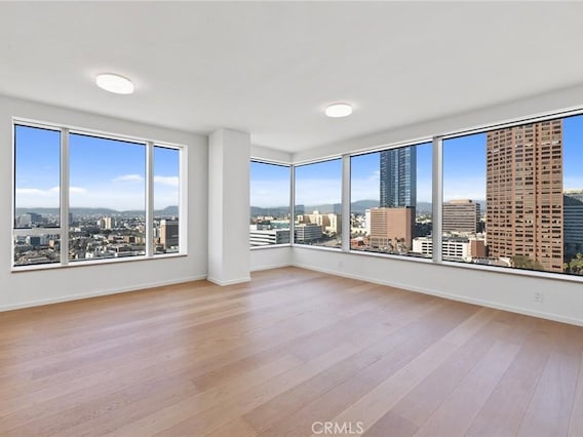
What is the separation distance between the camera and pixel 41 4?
6.12 ft

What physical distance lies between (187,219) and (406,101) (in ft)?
13.0

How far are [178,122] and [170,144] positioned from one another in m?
0.58

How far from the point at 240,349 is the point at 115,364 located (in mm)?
1036

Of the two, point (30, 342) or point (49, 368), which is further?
point (30, 342)

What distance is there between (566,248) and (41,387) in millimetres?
5426

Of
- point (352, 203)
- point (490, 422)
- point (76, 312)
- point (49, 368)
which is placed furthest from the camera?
point (352, 203)

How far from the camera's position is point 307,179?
672 cm

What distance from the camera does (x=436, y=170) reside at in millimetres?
4545

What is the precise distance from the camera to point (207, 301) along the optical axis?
3944mm

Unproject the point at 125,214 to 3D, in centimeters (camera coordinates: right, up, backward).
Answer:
(-281, 6, -457)

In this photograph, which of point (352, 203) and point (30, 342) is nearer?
point (30, 342)

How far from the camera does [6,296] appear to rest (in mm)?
3386

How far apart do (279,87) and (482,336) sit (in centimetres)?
347

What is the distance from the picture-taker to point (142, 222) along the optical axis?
472 cm

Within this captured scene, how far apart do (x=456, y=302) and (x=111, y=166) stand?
5738 mm

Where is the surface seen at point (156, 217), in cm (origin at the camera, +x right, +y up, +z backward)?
(-241, 1, -484)

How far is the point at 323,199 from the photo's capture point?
6.45 metres

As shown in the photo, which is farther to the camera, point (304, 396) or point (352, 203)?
point (352, 203)

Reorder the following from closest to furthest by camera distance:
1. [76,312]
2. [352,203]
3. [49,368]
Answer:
[49,368]
[76,312]
[352,203]

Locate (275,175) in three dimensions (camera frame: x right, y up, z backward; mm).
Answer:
(-394, 1023, -6649)

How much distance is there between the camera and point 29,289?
3.54 metres

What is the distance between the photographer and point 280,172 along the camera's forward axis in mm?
6748
